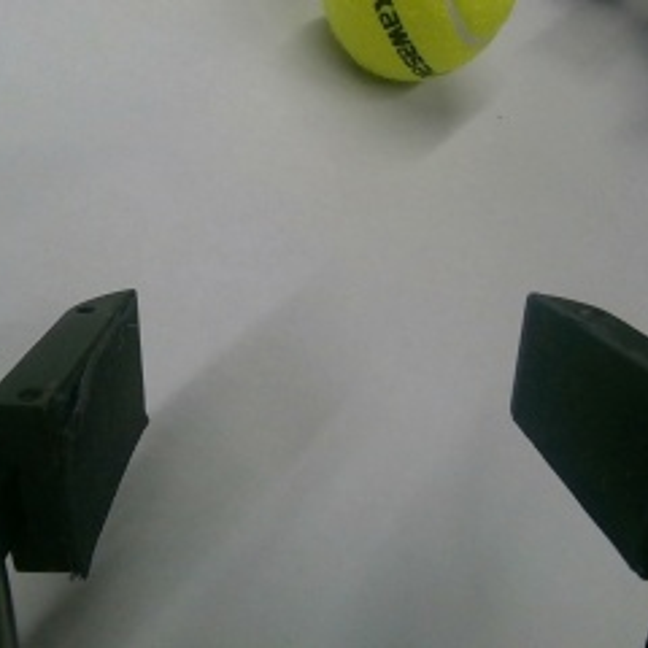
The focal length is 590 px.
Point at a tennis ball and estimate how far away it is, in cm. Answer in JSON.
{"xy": [411, 39], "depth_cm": 18.6}
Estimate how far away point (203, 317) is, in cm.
14.8
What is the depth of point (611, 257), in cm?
21.0
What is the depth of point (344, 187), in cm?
18.6
